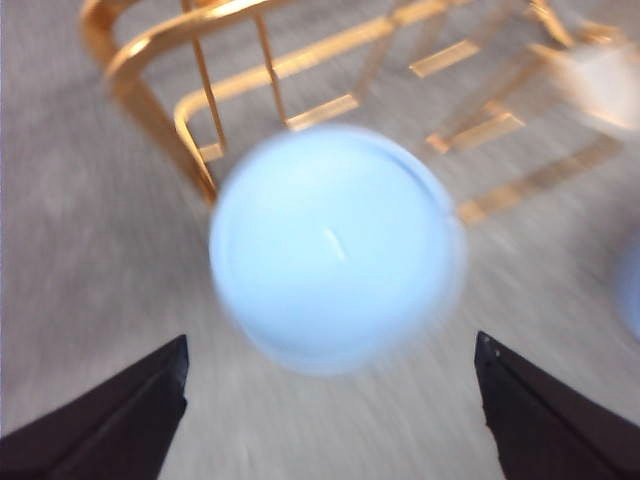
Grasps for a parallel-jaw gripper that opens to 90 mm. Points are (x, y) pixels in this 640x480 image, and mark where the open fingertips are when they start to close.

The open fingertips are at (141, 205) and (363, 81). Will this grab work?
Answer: No

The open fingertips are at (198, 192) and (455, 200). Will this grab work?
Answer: Yes

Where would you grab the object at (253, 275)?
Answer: [[217, 178], [429, 333]]

